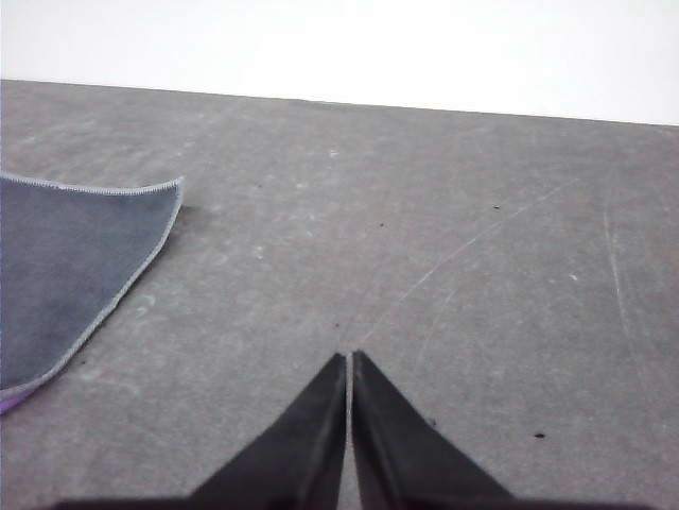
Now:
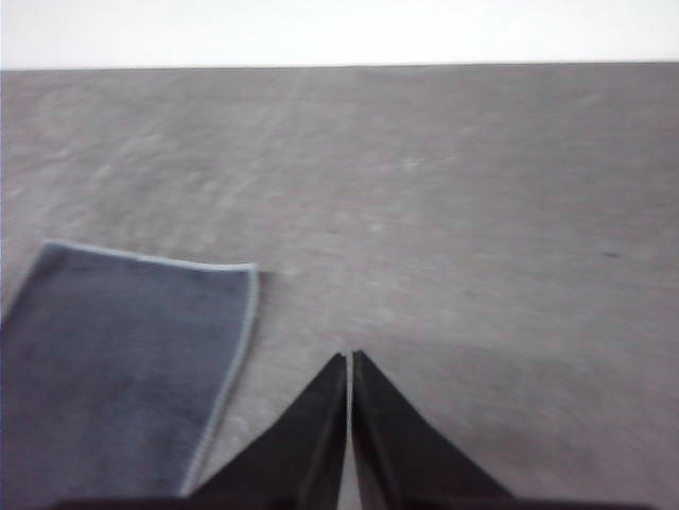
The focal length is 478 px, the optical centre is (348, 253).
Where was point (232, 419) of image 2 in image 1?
[141, 297]
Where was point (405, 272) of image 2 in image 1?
[326, 211]
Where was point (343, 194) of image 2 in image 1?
[271, 165]
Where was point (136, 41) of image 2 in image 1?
[84, 59]
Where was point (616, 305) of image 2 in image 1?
[505, 234]
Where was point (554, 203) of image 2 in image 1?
[453, 179]
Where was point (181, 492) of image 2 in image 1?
[74, 346]
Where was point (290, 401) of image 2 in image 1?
[205, 285]
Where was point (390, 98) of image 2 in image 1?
[318, 117]
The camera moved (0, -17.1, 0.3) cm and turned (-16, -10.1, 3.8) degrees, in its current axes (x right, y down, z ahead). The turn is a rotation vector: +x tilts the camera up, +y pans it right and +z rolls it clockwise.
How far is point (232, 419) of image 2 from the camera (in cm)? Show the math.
Match in image 1: (141, 297)
Lens distortion: small
Without the rotation = (141, 297) rotated by (16, 10.1, -3.8) degrees = (233, 174)
Shift in y = 174 - 419 = -245 px
Pixels from centre = 174 - 253 = -79 px
Depth = (focal length * move down - pixels from centre * move ahead) / shift = (478 * (-17.1) - (-79) * 0.3) / (-245) = (-8173.8 - (-23.7)) / (-245) = -8150.1 / (-245) = 33.3 cm
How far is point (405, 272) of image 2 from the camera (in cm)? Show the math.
Match in image 1: (326, 211)
Lens distortion: small
Without the rotation = (326, 211) rotated by (16, 10.1, -3.8) degrees = (405, 67)
Shift in y = 67 - 272 = -205 px
Pixels from centre = 67 - 253 = -186 px
Depth = (focal length * move down - pixels from centre * move ahead) / shift = (478 * (-17.1) - (-186) * 0.3) / (-205) = (-8173.8 - (-55.8)) / (-205) = -8118 / (-205) = 39.6 cm
